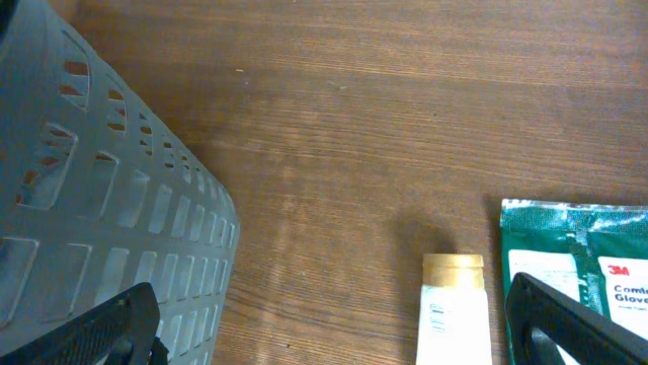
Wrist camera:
How far must the arm move sideways so the gripper is aligned with the thin green packet? A rough figure will do.
right: 215 mm

Say the depth of the thin green packet. A rough figure will do.
279 mm

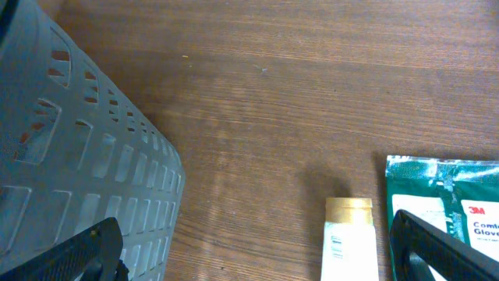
How far must the arm move sideways so the gripper is aligned with the grey slotted basket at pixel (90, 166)? A rough figure will do.
left: 92 mm

Say the depth of the grey slotted basket. A rough figure will do.
147 mm

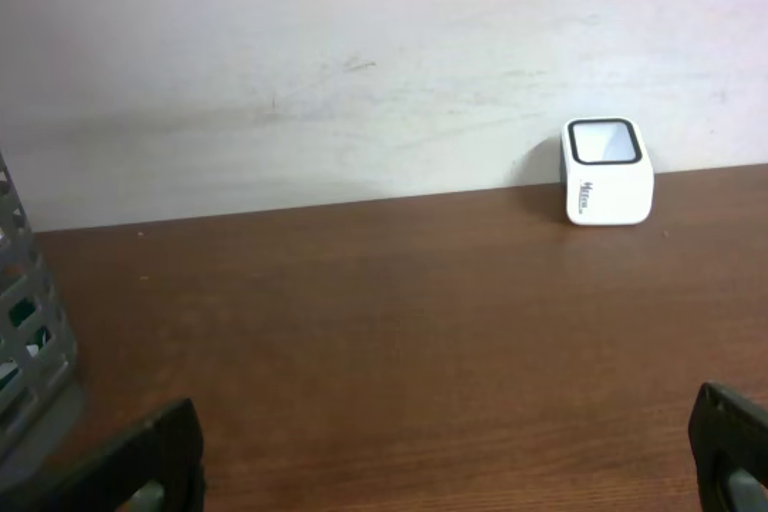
How far must the arm move sideways so the gripper is aligned with the grey slotted basket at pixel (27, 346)? A rough figure will do.
left: 250 mm

Say the depth of the grey slotted basket. A rough figure will do.
280 mm

